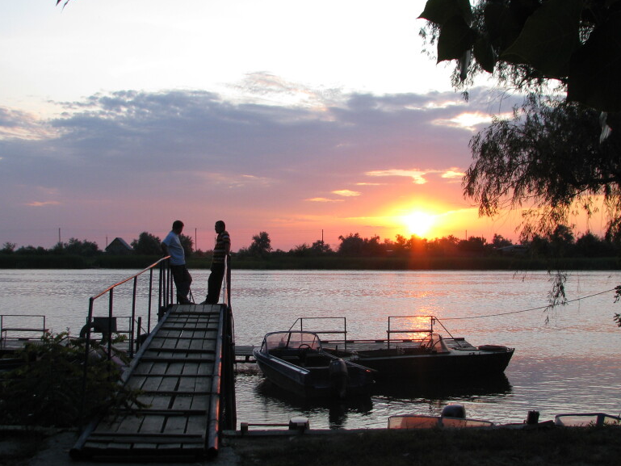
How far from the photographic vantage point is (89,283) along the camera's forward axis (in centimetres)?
7884

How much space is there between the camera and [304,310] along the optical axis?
47.9 m

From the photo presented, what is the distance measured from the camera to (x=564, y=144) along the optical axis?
12196mm

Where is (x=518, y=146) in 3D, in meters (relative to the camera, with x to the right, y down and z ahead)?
(4.28, -1.78, 13.53)

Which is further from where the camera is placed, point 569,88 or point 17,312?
point 17,312

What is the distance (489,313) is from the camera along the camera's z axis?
48605mm

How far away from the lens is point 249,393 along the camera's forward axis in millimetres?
23561

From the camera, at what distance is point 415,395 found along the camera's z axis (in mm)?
23380

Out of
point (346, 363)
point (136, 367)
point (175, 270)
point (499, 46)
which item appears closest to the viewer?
point (499, 46)

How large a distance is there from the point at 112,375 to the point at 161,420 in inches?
30.2

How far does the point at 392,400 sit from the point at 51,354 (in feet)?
56.9

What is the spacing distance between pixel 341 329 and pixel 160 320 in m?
27.9

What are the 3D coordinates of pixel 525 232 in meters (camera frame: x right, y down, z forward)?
(4.46, -0.01, 13.55)

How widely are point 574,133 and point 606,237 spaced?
2409 millimetres

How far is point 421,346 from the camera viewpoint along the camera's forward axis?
2662cm

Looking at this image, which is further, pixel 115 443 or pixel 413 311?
pixel 413 311

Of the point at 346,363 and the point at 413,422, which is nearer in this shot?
the point at 413,422

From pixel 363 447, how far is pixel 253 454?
1.08 meters

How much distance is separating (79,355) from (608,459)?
17.7 feet

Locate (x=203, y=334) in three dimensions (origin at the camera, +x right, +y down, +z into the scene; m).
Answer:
(-1.72, 1.63, 10.48)

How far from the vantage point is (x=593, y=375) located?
2569 cm

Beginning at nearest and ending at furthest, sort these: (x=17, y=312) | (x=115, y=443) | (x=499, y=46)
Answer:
(x=499, y=46)
(x=115, y=443)
(x=17, y=312)

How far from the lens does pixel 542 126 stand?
43.7ft
